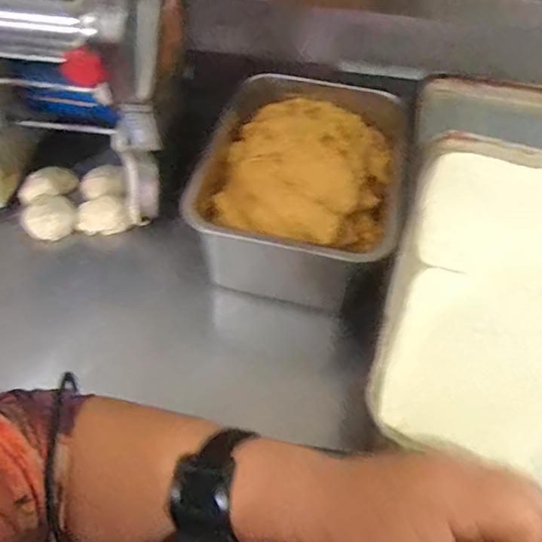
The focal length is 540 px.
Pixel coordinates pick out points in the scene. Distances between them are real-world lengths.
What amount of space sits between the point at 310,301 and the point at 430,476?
51.3 cm

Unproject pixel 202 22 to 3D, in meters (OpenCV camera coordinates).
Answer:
(-0.118, -0.428, 0.902)

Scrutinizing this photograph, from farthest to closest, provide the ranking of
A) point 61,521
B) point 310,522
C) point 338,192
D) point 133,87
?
point 338,192 > point 133,87 > point 61,521 > point 310,522

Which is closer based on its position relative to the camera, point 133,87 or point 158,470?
point 158,470

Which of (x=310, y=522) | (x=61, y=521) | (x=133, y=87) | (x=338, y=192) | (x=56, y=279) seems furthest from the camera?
(x=56, y=279)

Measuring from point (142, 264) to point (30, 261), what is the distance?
0.165 meters

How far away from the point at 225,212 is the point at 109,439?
0.401m

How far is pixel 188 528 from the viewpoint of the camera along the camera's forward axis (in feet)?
1.044

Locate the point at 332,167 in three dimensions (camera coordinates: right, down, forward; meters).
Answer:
(0.077, -0.132, 0.682)

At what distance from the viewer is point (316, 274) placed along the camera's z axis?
756 millimetres

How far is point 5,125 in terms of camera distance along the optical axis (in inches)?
30.46

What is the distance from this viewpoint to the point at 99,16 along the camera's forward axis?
1.853ft

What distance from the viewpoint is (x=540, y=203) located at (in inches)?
23.67

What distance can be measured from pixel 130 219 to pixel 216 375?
27.3 centimetres

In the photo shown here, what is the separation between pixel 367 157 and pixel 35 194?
0.501 m

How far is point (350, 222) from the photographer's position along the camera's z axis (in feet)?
2.287

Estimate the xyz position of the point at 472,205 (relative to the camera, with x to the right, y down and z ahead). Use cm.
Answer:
(21.9, -7.3, 59.1)

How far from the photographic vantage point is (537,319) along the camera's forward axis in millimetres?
522

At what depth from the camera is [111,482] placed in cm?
34.6

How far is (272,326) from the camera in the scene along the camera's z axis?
807mm

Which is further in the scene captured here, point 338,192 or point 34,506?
point 338,192

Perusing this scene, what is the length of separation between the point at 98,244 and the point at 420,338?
52.0 cm

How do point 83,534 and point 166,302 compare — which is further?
point 166,302
